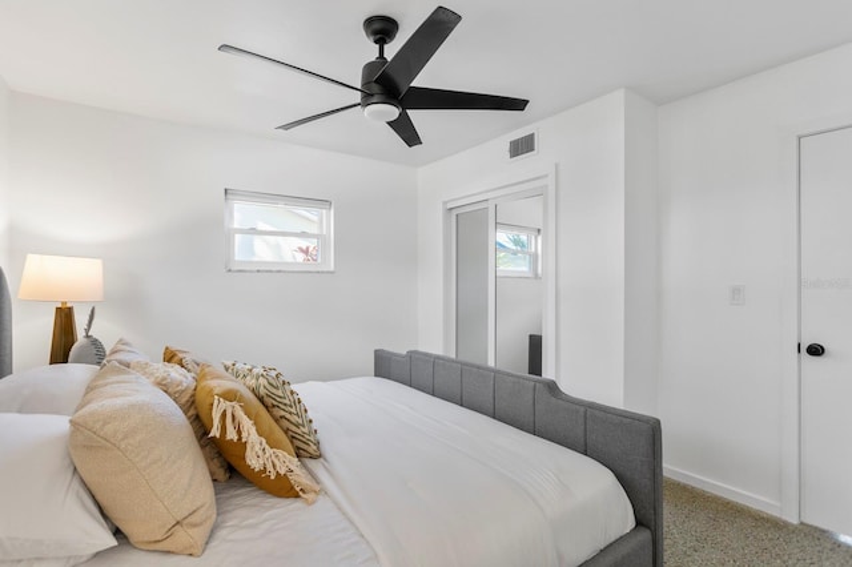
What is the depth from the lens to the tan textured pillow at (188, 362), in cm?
193.0
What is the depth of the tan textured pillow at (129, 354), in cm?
181.3
